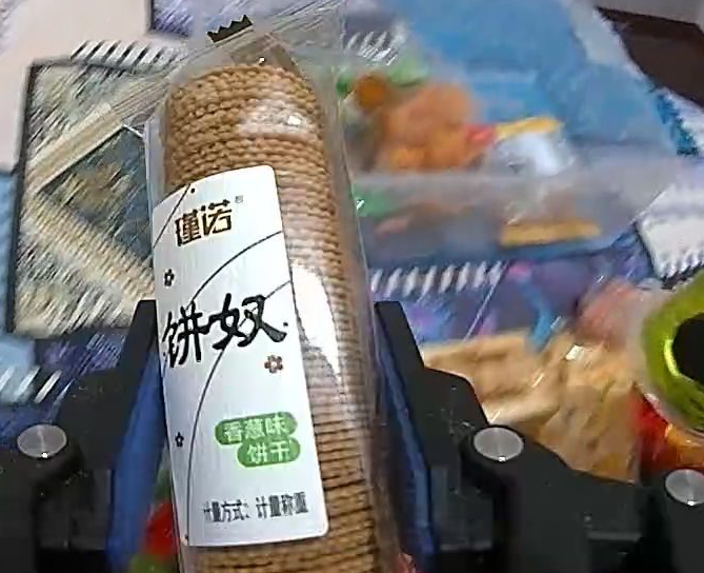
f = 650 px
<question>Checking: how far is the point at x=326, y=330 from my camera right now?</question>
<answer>4.0 inches</answer>
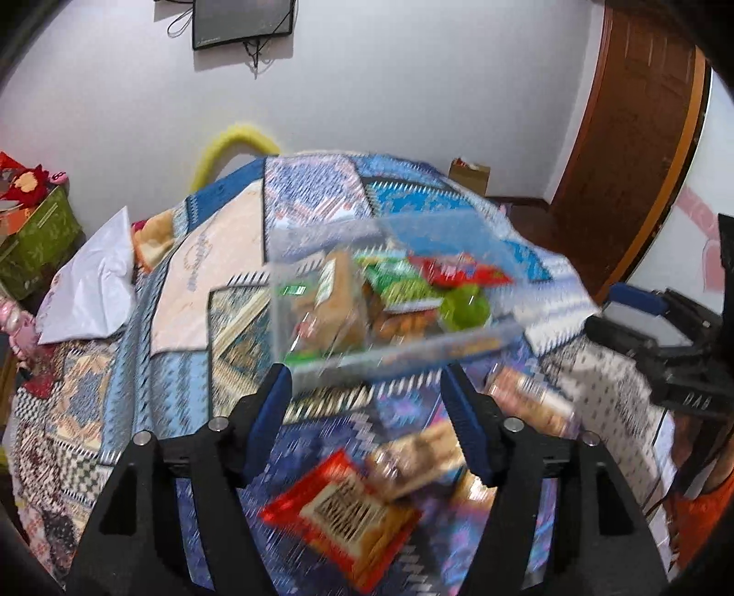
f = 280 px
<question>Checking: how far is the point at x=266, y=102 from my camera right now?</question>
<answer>36.6 inches</answer>
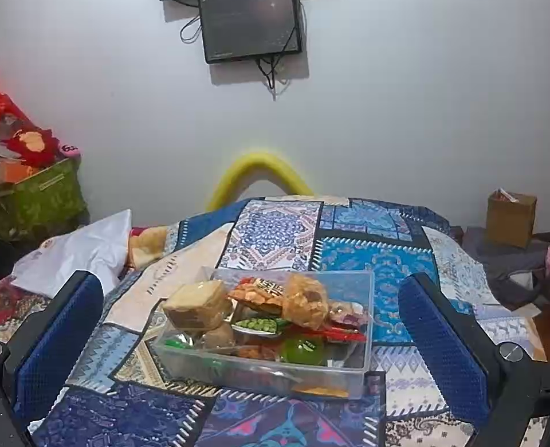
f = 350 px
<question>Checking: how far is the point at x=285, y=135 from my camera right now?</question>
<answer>57.4 inches</answer>
